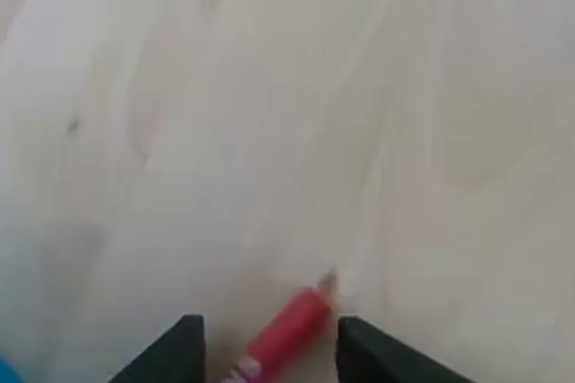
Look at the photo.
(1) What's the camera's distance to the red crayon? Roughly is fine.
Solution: Roughly 11 cm.
